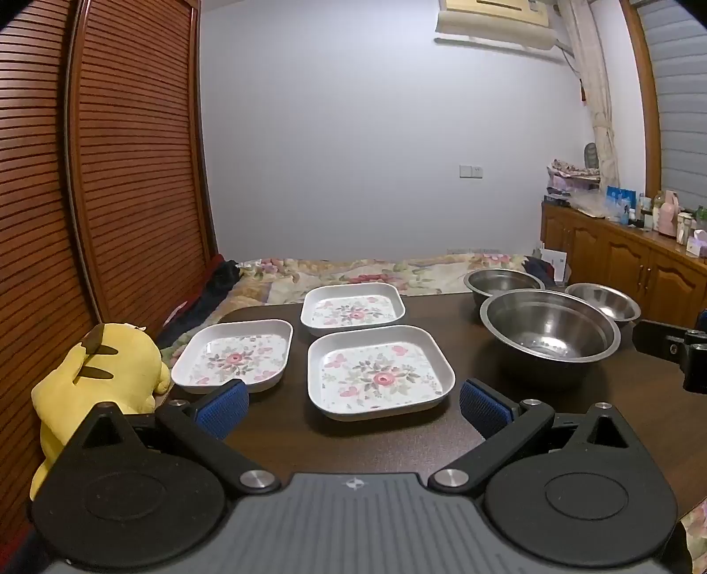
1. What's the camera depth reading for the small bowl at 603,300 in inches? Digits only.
17.5
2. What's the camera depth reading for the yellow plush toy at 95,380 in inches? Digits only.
20.7
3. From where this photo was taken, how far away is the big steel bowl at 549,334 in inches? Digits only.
15.5
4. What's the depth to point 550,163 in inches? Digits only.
79.1
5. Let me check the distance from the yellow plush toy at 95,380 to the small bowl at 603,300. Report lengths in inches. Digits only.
39.4
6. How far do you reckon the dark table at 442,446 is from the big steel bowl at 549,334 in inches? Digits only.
9.5
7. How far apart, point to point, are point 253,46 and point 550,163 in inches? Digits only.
93.1
